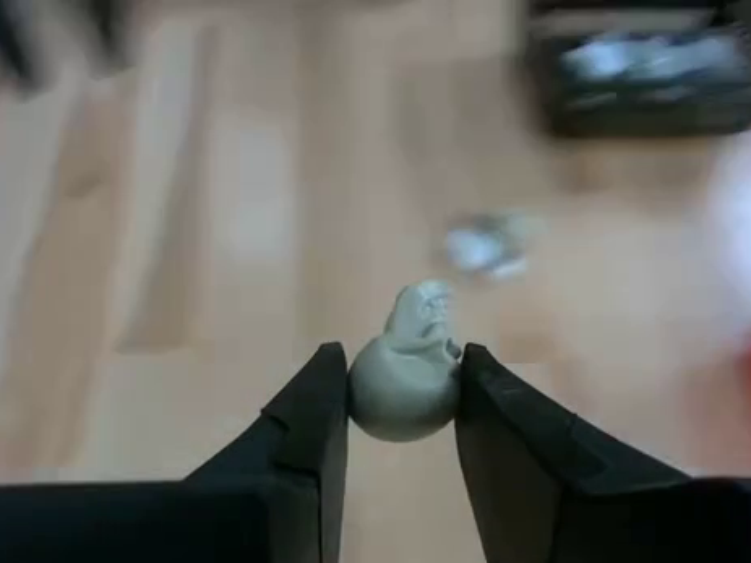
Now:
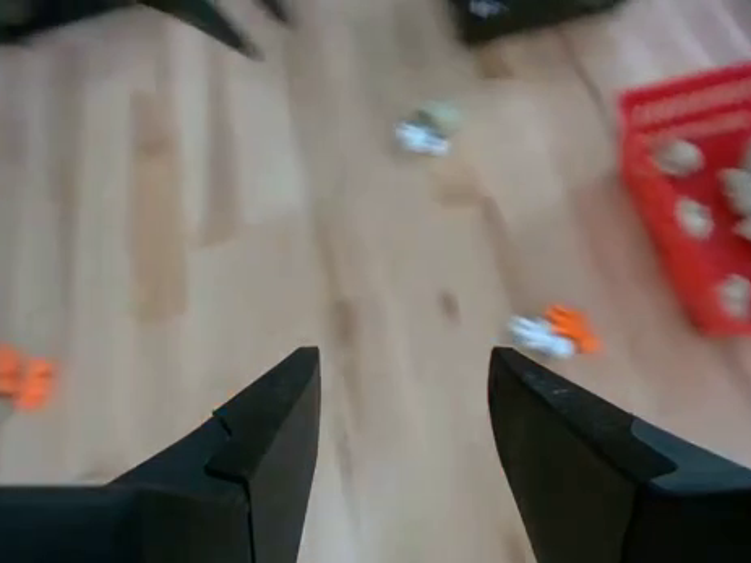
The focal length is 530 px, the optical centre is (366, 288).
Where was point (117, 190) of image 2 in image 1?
[21, 235]
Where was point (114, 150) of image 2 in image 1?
[33, 174]
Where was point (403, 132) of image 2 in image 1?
[454, 241]
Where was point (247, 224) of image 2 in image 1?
[207, 329]
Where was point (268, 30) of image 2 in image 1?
[285, 59]
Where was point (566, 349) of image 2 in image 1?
out of view
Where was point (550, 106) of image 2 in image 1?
[657, 240]
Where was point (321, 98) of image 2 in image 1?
[345, 164]
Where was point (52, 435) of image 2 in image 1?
out of view
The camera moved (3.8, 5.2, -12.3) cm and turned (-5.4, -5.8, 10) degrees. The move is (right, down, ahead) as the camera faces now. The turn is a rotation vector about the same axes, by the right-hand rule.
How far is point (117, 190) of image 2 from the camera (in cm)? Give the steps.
Same point in image 1: (21, 235)
Lens distortion: small
With the camera's turn undone = (21, 235) rotated by (5.4, 5.8, -10) degrees = (82, 242)
Shift in y = 242 - 190 = 52 px
Pixels from centre = 242 - 288 = -46 px
Depth = (focal length * move down - pixels from centre * move ahead) / shift = (530 * 5.2 - (-46) * (-12.3)) / 52 = (2756 - 565.8) / 52 = 2190.2 / 52 = 42.1 cm
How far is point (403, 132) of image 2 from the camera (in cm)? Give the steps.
Same point in image 1: (454, 241)
Lens distortion: small
With the camera's turn undone = (454, 241) rotated by (5.4, 5.8, -10) degrees = (497, 169)
Shift in x = 497 - 403 = 94 px
Pixels from centre = 497 - 366 = 131 px
Depth = (focal length * move right - pixels from centre * move ahead) / shift = (530 * 3.8 - 131 * (-12.3)) / 94 = (2014 - (-1611.3)) / 94 = 3625.3 / 94 = 38.6 cm
